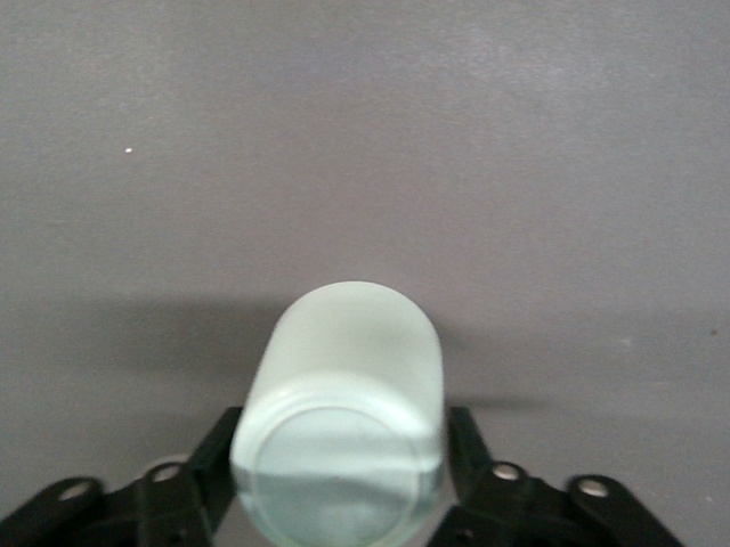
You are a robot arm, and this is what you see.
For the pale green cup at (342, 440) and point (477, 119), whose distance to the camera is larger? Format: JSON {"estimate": "point (477, 119)"}
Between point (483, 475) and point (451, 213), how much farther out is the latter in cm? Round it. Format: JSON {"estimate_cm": 7}
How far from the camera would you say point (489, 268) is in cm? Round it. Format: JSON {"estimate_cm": 19}
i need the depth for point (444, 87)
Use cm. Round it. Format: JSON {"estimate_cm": 18}
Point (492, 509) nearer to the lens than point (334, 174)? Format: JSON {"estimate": true}
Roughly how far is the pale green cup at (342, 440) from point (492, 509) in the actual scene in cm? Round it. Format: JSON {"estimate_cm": 4}
